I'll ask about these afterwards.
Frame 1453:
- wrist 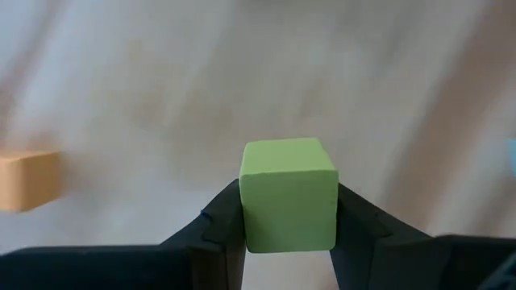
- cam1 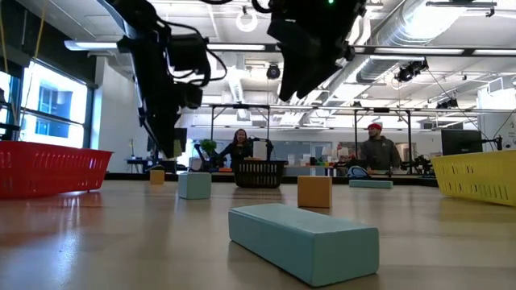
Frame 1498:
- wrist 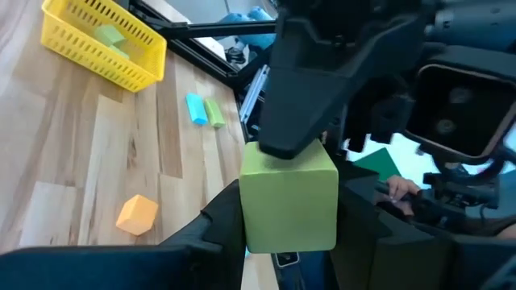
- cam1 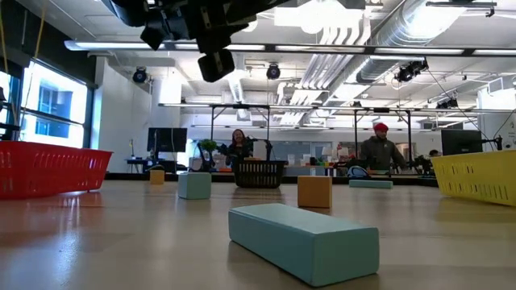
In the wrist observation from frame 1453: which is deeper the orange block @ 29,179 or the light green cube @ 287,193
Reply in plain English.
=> It's the orange block.
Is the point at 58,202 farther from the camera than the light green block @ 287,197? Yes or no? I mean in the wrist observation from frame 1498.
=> yes
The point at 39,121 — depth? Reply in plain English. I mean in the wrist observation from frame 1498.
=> Depth: 0.281 meters.
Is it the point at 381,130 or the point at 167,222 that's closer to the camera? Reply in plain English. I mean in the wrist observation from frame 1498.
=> the point at 381,130
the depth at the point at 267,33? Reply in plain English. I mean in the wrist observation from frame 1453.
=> It's roughly 0.156 meters from the lens.
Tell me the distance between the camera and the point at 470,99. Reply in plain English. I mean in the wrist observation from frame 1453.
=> That's 0.162 meters.
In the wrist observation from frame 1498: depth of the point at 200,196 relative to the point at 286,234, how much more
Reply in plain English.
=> Looks like 0.328 meters.
